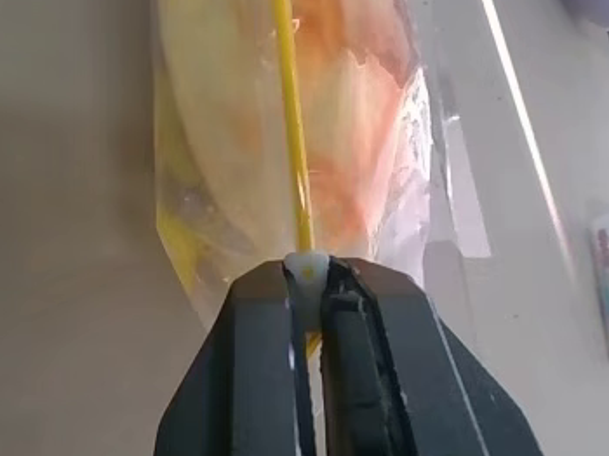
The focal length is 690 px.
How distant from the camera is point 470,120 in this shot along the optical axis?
315 mm

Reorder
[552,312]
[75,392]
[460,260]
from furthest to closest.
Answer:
[552,312] > [460,260] > [75,392]

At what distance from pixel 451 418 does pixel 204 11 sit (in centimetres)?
8.7

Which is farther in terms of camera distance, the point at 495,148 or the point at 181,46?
the point at 495,148

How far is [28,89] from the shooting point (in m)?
0.127

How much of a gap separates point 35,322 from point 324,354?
0.063 meters

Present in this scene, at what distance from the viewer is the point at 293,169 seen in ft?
0.362

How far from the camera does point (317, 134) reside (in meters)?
0.119

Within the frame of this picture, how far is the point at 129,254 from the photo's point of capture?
13.9 cm

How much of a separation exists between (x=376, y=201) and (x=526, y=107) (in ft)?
0.960

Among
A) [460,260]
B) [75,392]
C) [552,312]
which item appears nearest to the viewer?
[75,392]

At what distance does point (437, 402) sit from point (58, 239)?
0.277 feet

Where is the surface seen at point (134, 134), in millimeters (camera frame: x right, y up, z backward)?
(-37, 20, -146)

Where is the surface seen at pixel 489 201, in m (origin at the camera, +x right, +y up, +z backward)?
(0.082, 0.012, -0.311)

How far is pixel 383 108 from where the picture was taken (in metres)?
0.131

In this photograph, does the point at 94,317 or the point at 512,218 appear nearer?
the point at 94,317

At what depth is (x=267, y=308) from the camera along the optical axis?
0.259ft

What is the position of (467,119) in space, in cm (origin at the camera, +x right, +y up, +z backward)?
(7.3, 4.9, -31.2)

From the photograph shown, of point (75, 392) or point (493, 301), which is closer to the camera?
point (75, 392)

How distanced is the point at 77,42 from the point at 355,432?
0.107m

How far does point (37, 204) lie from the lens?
12.3 cm

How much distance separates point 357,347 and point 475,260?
22.0 cm

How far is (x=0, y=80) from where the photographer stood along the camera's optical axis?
0.400 ft
